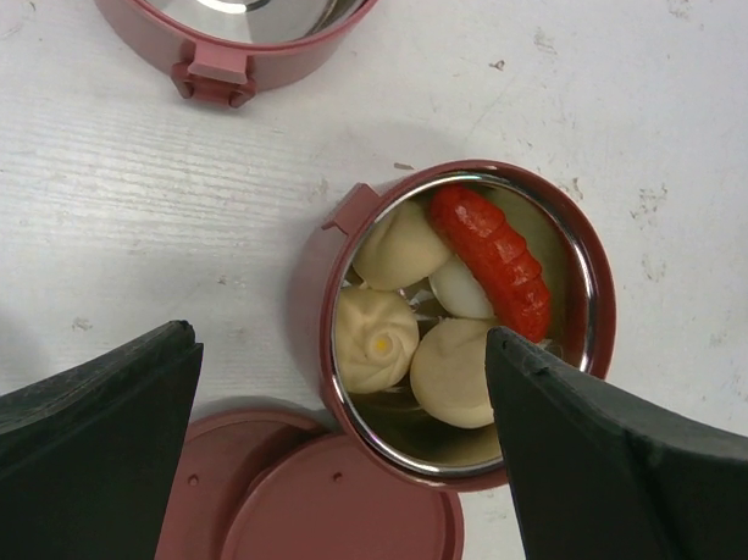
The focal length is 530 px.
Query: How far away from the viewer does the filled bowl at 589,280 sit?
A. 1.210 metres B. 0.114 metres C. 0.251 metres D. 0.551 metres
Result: C
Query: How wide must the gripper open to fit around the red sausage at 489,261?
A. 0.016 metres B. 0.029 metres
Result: B
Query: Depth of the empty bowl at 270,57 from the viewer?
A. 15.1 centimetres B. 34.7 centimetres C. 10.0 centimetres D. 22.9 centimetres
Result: D
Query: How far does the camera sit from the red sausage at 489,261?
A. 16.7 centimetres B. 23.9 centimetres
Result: B
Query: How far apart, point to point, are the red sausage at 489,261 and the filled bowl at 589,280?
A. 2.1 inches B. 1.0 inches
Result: A
